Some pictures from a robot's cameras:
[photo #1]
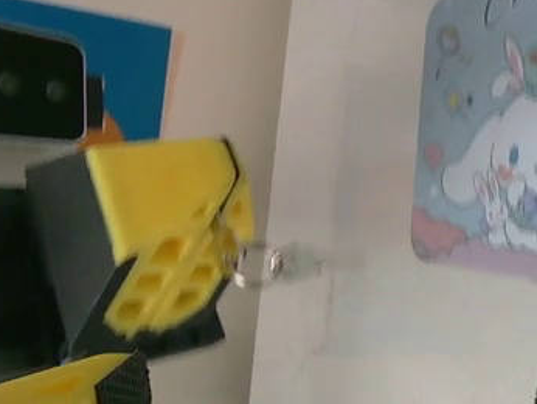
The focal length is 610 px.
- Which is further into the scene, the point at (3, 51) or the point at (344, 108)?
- It would be the point at (344, 108).
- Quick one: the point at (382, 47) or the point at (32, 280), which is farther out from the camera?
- My answer is the point at (382, 47).
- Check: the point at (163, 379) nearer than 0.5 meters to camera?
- no
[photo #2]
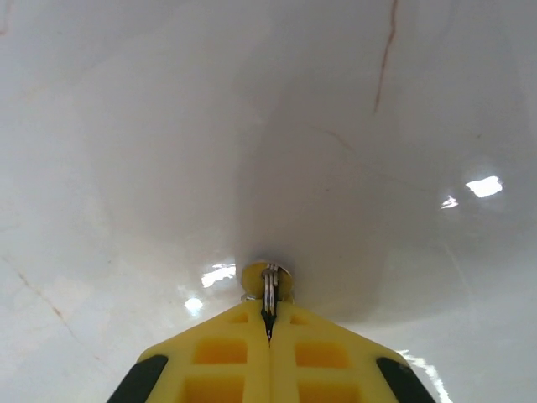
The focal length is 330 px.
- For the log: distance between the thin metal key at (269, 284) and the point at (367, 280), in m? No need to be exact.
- Best guess: 0.03 meters.
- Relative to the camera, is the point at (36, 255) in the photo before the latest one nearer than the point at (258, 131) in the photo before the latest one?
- yes
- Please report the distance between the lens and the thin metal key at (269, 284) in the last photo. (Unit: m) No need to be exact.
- Approximately 0.09 meters.
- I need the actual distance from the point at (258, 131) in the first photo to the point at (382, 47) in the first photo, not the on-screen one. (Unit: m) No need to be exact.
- I get 0.33 meters.
